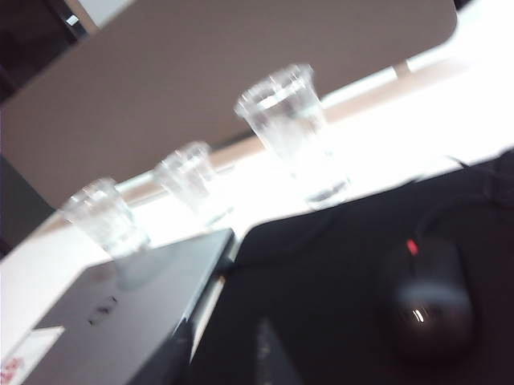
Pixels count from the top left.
If the photo were rotated 180 degrees, would the cup be to the right or left of the mouse? right
Suppose the mouse gets bumped rightward in the photo. Does that move it toward the centre? no
Suppose the picture is drawn on a screen starting at its bottom row. Which shows up first, the cup or the mouse? the mouse
